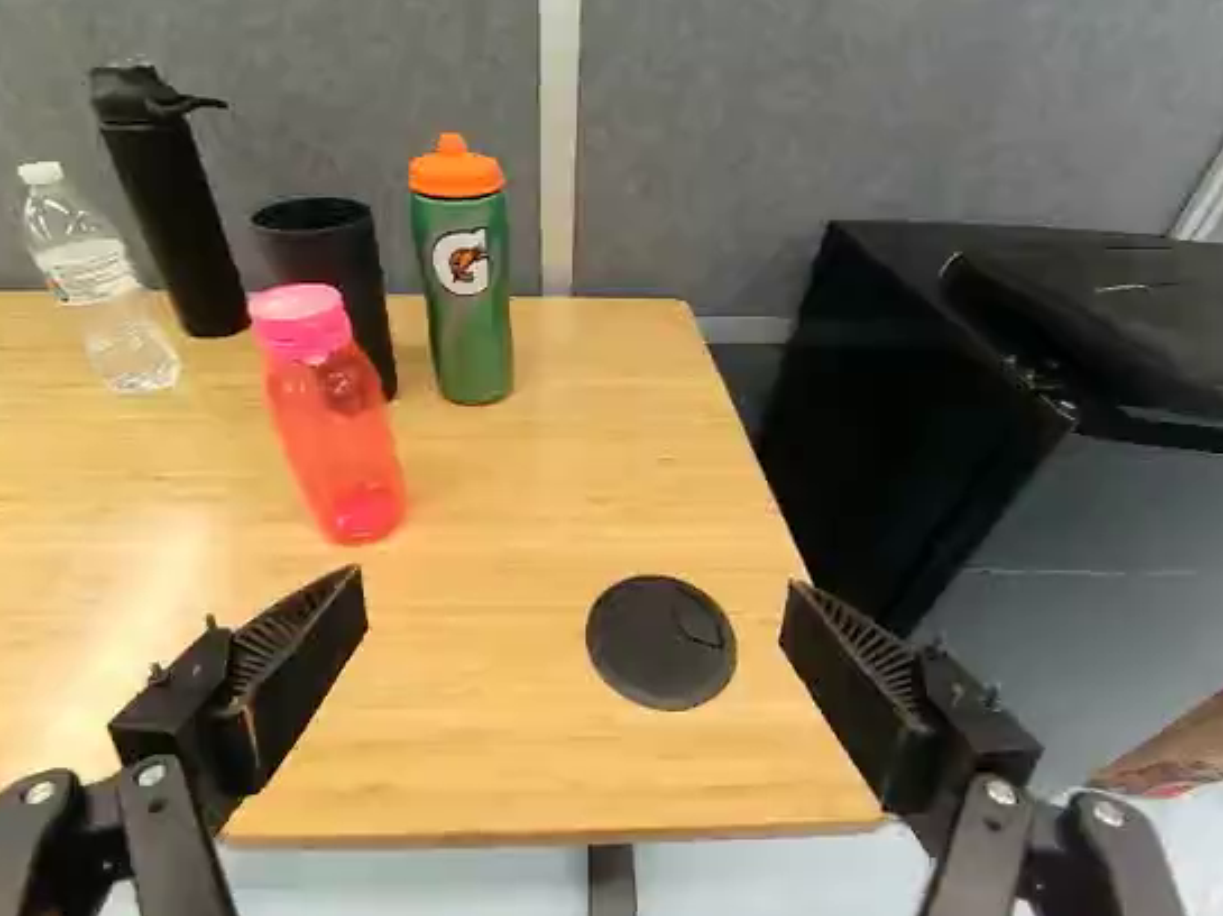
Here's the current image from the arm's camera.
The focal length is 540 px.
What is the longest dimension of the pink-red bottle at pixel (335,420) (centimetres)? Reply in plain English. Lengthwise, the pink-red bottle at pixel (335,420) comes in at around 18.3cm.
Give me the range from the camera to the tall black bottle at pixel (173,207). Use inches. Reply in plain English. The estimated depth of the tall black bottle at pixel (173,207) from the camera is 20.8in.
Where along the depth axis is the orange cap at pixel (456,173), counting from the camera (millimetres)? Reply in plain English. In camera coordinates, the orange cap at pixel (456,173) has a depth of 405mm.
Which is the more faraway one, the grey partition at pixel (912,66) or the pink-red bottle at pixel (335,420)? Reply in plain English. Checking the grey partition at pixel (912,66) against the pink-red bottle at pixel (335,420), the farther from the camera turns out to be the grey partition.
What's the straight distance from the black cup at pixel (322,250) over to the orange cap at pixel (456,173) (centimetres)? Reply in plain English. The segment joining the black cup at pixel (322,250) and the orange cap at pixel (456,173) has a length of 11.9cm.
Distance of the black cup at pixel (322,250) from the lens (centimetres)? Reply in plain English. The black cup at pixel (322,250) has a depth from the camera of 41.2cm.
